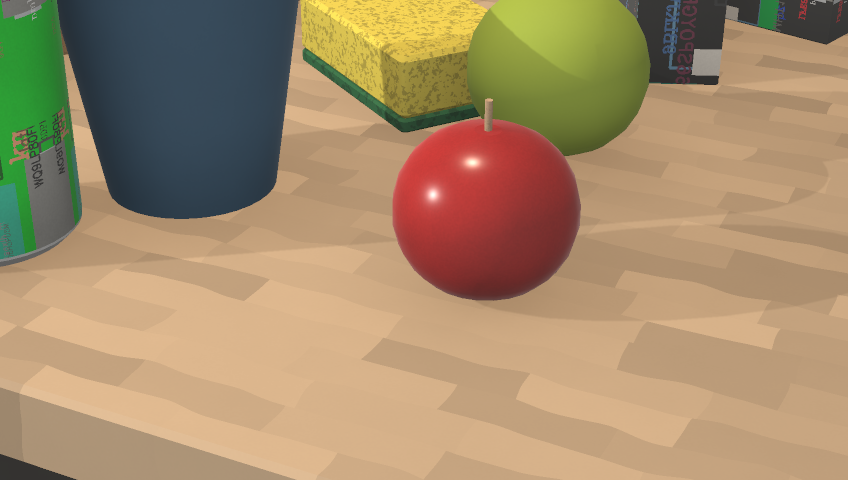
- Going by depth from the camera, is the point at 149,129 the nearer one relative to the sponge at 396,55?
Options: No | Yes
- Yes
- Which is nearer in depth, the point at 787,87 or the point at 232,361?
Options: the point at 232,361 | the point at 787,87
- the point at 232,361
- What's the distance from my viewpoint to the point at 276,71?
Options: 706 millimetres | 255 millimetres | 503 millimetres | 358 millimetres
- 503 millimetres
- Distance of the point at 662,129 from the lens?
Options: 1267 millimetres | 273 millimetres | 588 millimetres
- 588 millimetres
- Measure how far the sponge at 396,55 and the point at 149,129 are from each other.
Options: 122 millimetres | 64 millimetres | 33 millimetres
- 122 millimetres
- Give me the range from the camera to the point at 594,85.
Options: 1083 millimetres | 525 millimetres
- 525 millimetres
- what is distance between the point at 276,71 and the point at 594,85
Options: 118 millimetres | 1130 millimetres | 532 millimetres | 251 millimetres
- 118 millimetres
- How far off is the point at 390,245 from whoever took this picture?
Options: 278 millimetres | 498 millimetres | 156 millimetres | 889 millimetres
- 498 millimetres
